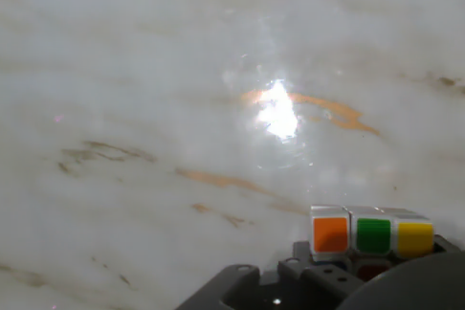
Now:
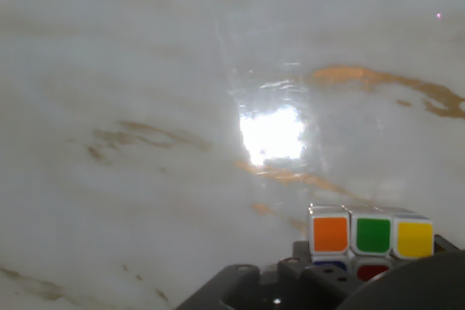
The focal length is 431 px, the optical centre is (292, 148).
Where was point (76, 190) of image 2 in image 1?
[50, 199]
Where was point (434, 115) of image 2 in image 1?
[342, 130]
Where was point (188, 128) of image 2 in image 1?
[140, 145]
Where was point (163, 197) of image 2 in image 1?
[122, 203]
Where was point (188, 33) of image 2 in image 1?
[137, 65]
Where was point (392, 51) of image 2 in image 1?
[308, 77]
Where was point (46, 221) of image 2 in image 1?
[28, 224]
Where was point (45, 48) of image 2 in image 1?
[17, 79]
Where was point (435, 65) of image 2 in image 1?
[343, 89]
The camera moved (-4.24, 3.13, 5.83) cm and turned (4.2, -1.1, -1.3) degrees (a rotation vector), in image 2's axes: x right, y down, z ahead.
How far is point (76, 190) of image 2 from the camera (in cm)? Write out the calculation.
Same point in image 1: (50, 199)
Lens distortion: small
Without the rotation = (50, 199) rotated by (-4.2, 1.1, 1.3) degrees = (57, 225)
Shift in y = 225 - 190 = 35 px
Pixels from centre = 225 - 148 = 77 px
Depth = (focal length * move down - pixels from centre * move ahead) / shift = (431 * 3.13 - 77 * 5.83) / 35 = (1349.03 - 448.91) / 35 = 900.12 / 35 = 25.7 cm
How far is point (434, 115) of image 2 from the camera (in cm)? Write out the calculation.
Same point in image 1: (342, 130)
Lens distortion: small
Without the rotation = (342, 130) rotated by (-4.2, 1.1, 1.3) degrees = (350, 163)
Shift in x = 350 - 434 = -84 px
Pixels from centre = 350 - 292 = 58 px
Depth = (focal length * move right - pixels from centre * move ahead) / shift = (431 * (-4.24) - 58 * 5.83) / (-84) = (-1827.44 - 338.14) / (-84) = -2165.58 / (-84) = 25.8 cm
